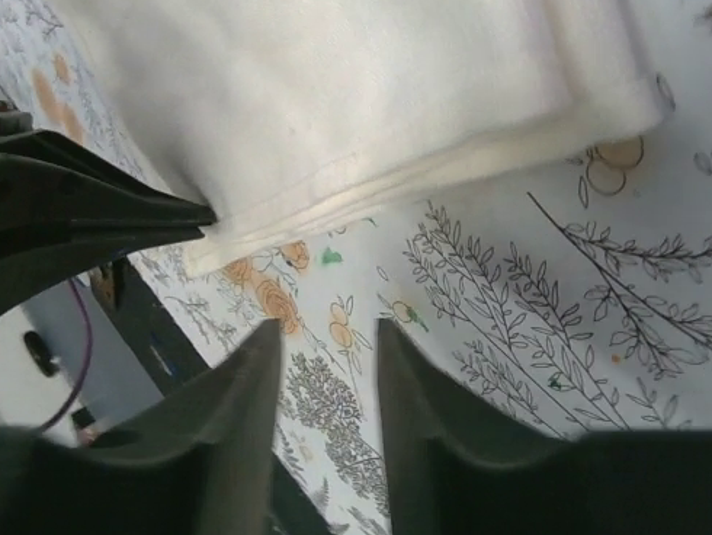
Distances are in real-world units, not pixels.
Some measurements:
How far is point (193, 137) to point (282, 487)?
22.1 cm
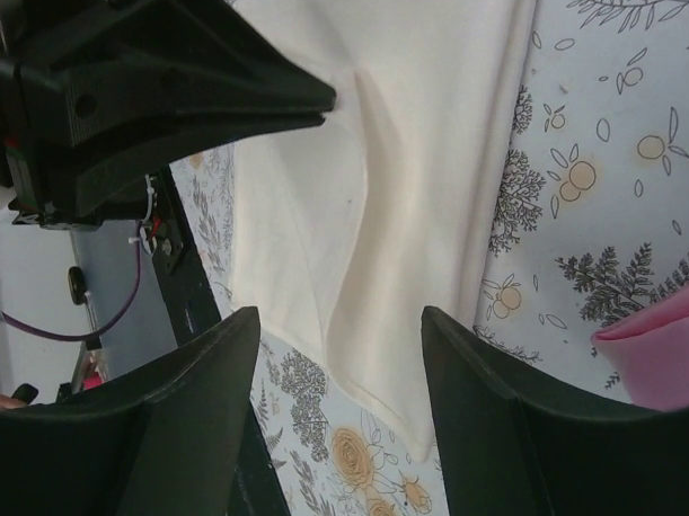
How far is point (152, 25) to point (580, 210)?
17.8 cm
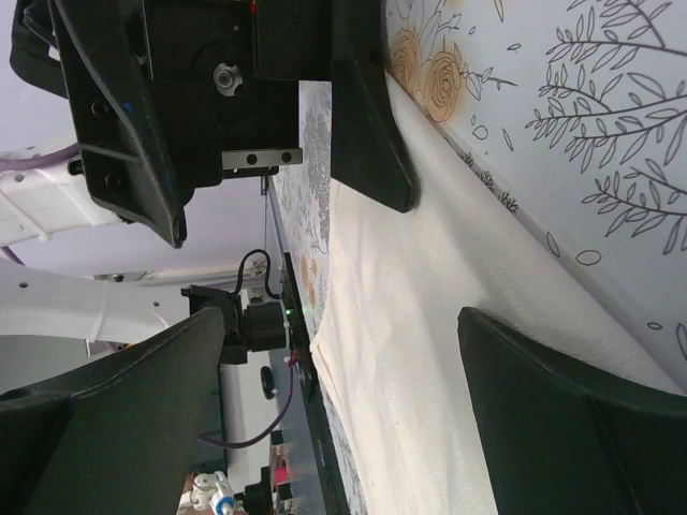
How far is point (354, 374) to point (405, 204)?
16.6 cm
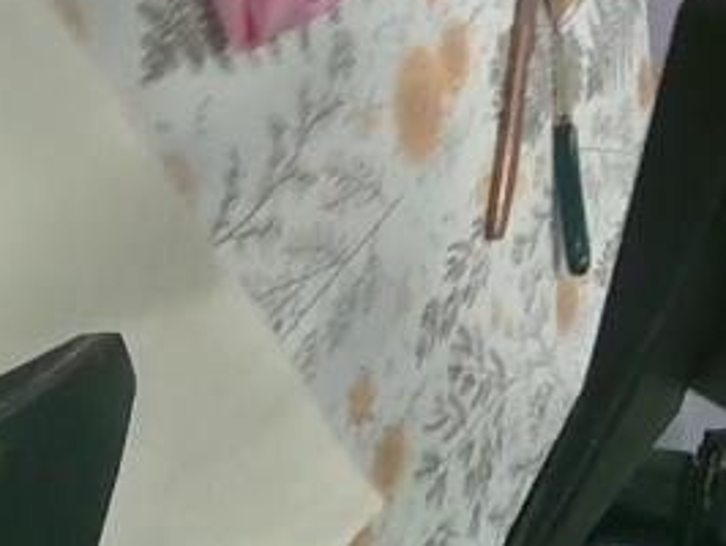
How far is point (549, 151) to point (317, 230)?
24.3 cm
